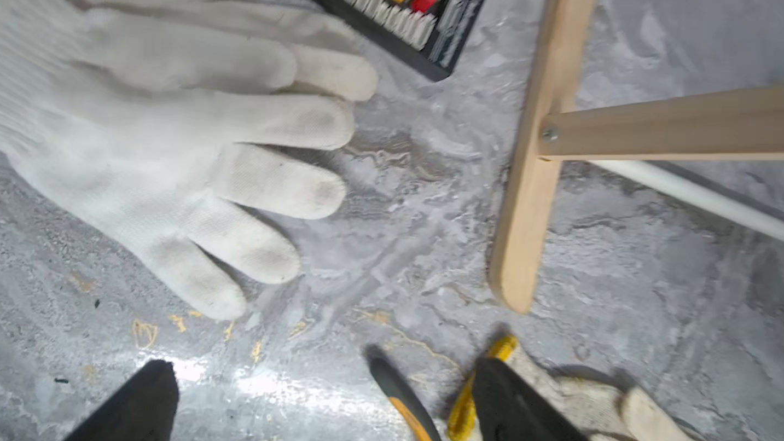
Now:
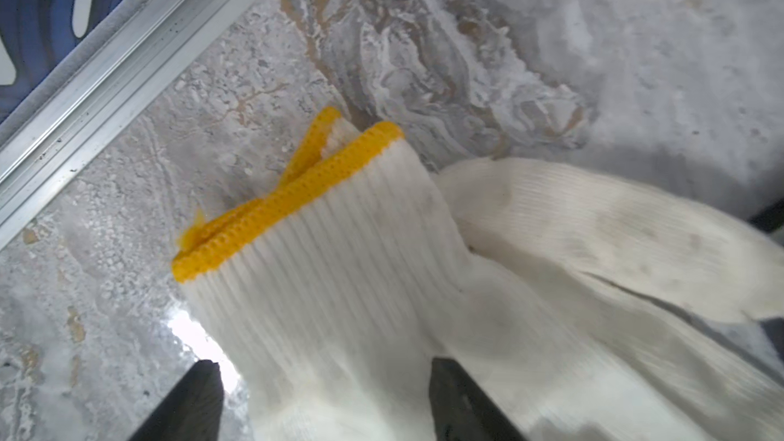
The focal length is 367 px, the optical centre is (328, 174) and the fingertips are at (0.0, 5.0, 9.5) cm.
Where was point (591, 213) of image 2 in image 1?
out of view
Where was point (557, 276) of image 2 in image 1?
[160, 9]
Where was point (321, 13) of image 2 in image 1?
out of view
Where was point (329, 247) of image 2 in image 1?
out of view
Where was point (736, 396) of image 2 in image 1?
[285, 22]
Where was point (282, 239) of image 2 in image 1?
out of view
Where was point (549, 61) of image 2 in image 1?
out of view
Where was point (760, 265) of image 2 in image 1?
out of view
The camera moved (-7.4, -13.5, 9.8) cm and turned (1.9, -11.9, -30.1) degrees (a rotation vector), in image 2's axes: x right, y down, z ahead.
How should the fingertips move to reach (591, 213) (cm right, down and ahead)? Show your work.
In image 1: out of view, so can't triangulate
Estimated depth ≈ 11.8 cm
Right of the camera = (x − centre x) × depth ÷ focal length = (591 − 328) × 11.8 ÷ 367 = 8.5 cm
Down from the camera = (y − centre y) × depth ÷ focal length = (213 − 174) × 11.8 ÷ 367 = 1.3 cm
From the fingertips = (right, down, depth) − fingertips = (8.5, 1.3, 11.8) − (0.0, 5.0, 9.5) = (8.5, -3.7, 2.3) cm
Between the fingers? no
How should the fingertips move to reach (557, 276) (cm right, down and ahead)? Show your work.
In image 1: (160, 9)
Lens distortion: small, but non-square pixels can throw off triangulation
Estimated depth ≈ 12.1 cm
Right of the camera ≈ 7.6 cm
Down from the camera ≈ 3.2 cm
From the fingertips = (right, down, depth) − fingertips = (7.6, 3.2, 12.1) − (0.0, 5.0, 9.5) = (7.6, -1.8, 2.6) cm
Between the fingers? no
